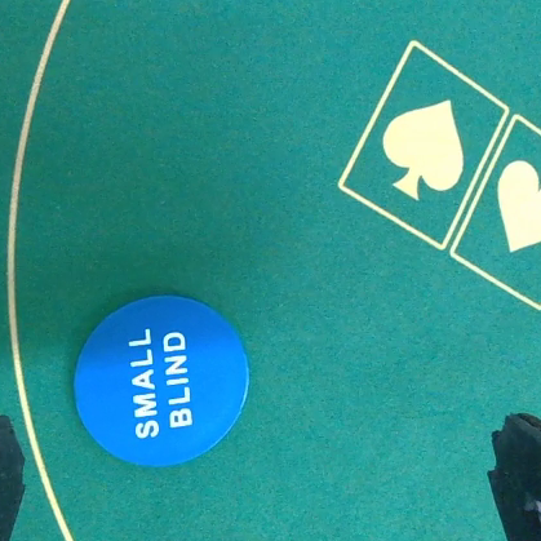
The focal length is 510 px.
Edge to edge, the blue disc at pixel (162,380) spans 4.9cm.
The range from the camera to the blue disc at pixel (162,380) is 14.3cm.
